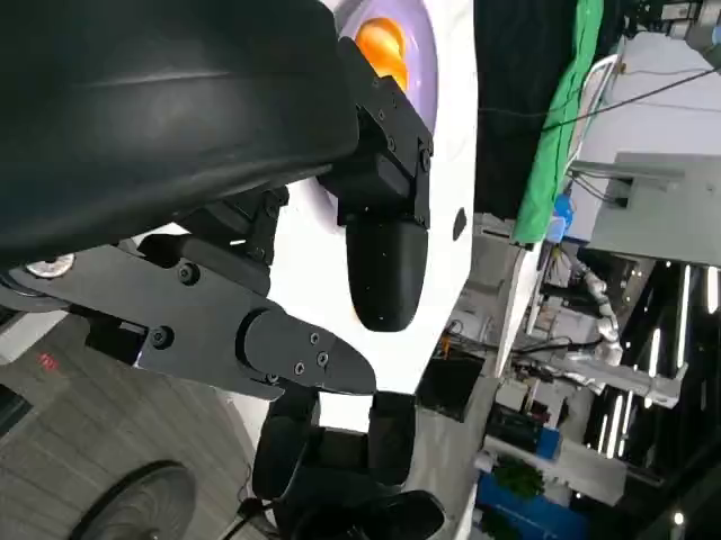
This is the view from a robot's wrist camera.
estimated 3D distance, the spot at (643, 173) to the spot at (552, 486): 13.0 feet
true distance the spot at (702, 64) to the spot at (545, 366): 5.0 feet
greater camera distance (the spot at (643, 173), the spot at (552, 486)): the spot at (552, 486)
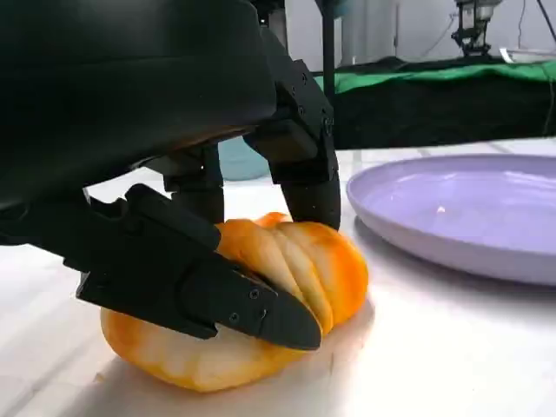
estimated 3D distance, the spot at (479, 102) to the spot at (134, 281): 2.6 feet
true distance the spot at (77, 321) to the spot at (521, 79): 2.7 feet
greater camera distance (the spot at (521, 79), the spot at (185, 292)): the spot at (521, 79)
